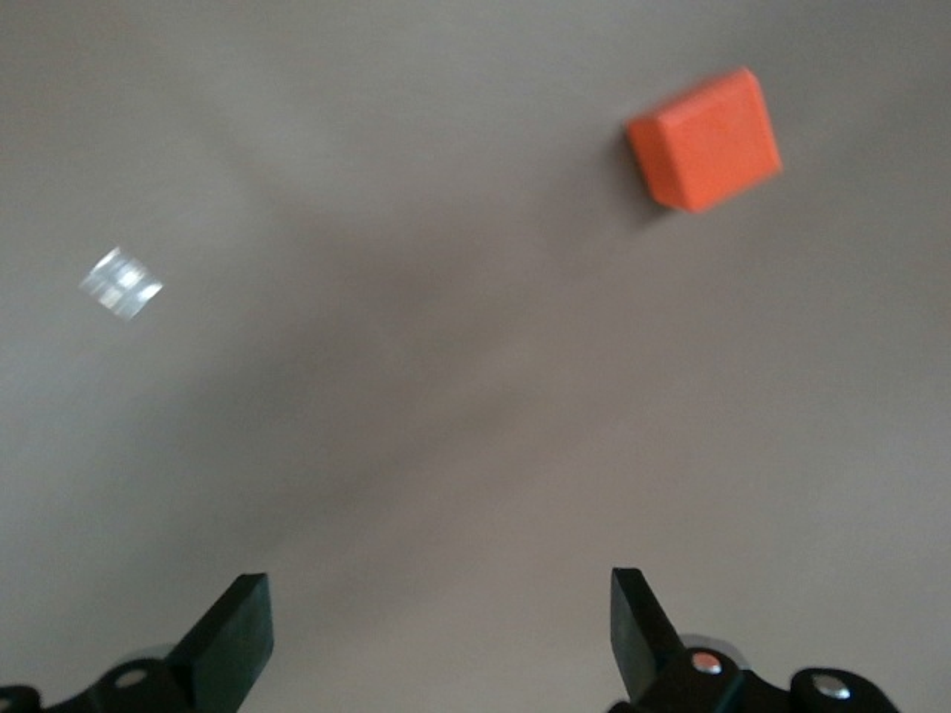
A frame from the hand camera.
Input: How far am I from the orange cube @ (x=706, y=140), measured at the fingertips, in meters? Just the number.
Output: 0.232
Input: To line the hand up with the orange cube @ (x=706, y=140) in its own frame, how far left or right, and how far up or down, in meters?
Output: 0.118 right and 0.158 up
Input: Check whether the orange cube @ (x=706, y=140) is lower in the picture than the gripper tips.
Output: no
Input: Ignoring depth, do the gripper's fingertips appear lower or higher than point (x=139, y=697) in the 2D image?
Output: higher
